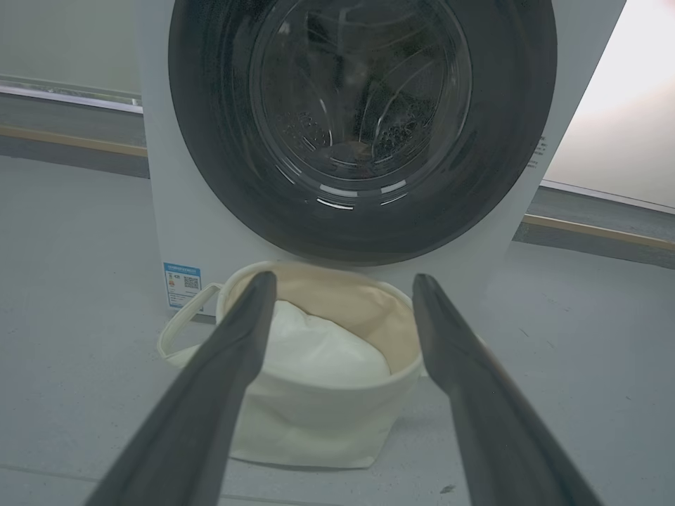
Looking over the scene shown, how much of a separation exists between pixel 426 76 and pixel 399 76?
38 millimetres

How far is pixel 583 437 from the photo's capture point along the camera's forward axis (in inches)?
24.76

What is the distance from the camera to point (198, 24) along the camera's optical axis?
0.399 meters

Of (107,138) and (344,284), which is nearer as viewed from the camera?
(344,284)

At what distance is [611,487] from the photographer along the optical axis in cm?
55.2

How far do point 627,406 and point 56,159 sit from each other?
6.542ft

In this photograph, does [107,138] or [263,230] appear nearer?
[263,230]

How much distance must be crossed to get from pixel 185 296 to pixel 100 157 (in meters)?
1.021

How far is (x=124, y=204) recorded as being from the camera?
1.124 meters

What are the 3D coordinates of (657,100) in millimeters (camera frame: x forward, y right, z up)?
(1275, 1292, 615)

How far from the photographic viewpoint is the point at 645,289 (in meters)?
1.088

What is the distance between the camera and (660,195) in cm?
149.3

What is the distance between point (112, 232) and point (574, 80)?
3.665 ft

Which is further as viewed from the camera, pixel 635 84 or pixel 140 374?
pixel 635 84

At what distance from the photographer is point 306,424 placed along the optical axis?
0.462 m

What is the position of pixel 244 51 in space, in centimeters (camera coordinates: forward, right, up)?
(45.0, -12.4, 26.6)

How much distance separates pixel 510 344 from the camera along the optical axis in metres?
0.818
